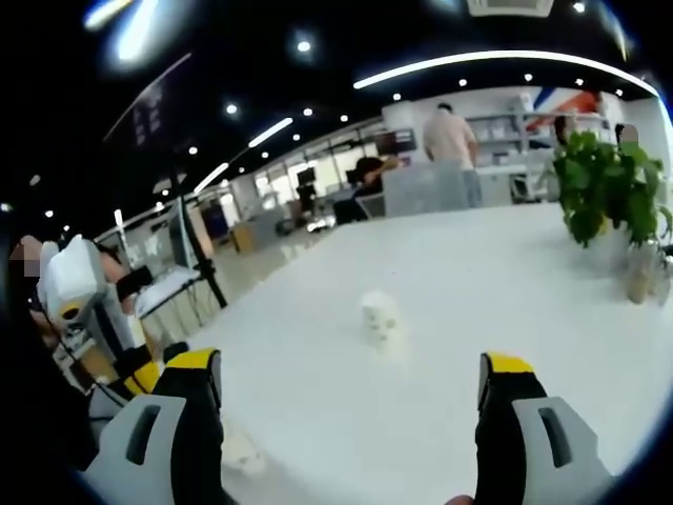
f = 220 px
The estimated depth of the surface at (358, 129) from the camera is 520 cm.
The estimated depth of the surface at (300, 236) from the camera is 520 cm.
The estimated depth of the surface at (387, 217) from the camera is 121 cm.
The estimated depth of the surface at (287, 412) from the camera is 26 cm.
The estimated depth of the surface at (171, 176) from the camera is 61 cm.
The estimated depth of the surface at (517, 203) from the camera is 206 cm.
